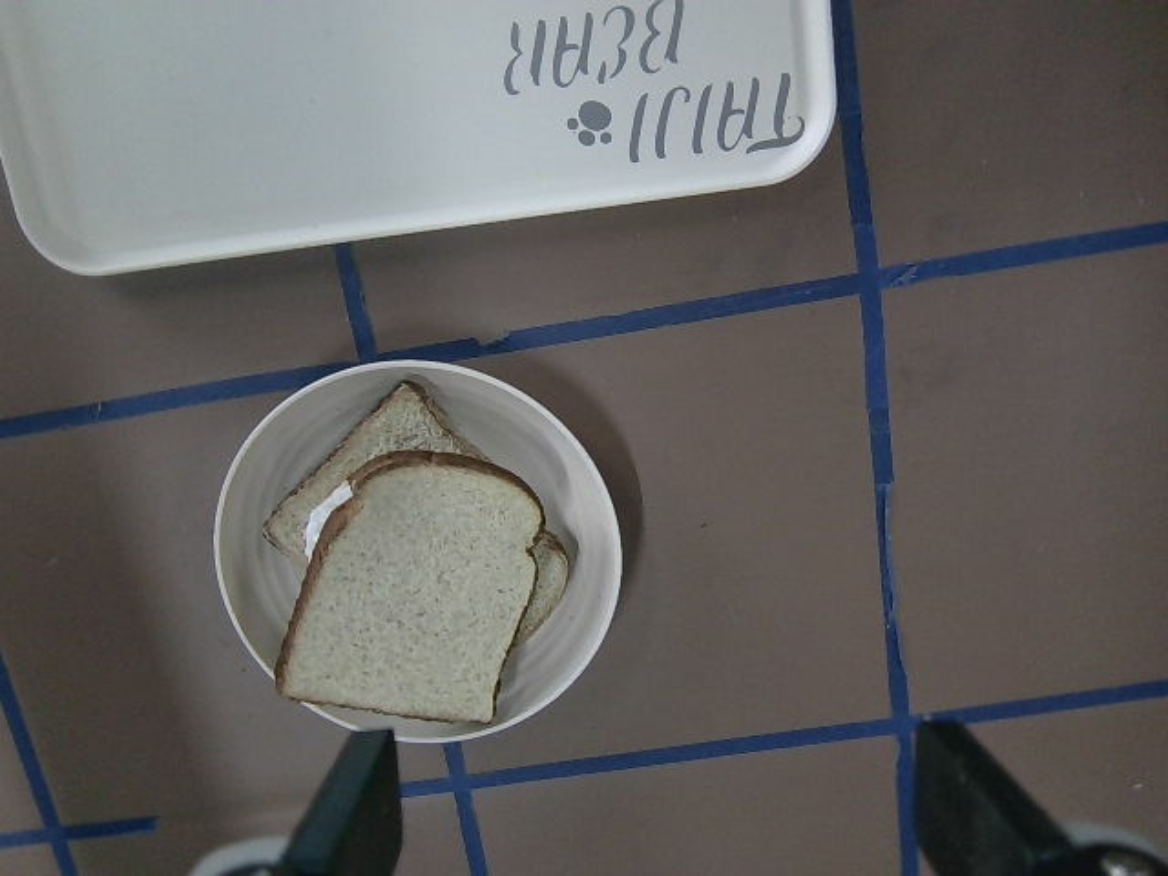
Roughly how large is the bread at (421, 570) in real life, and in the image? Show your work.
Actual span ≈ 13.3 cm
Edges: (378, 711), (458, 455)
Span in the image = sqrt((458 - 378)^2 + (711 - 455)^2) = 268 px
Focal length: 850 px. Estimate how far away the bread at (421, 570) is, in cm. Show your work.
Depth = focal length * actual span / span in the image = 850 * 13.3 / 268 = 42.2 cm
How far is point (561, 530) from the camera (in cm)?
43.8
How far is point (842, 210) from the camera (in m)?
0.397
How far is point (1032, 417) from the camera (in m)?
0.418
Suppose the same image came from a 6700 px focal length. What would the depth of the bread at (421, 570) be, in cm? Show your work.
Depth = focal length * actual span / span in the image = 6700 * 13.3 / 268 = 332.5 cm
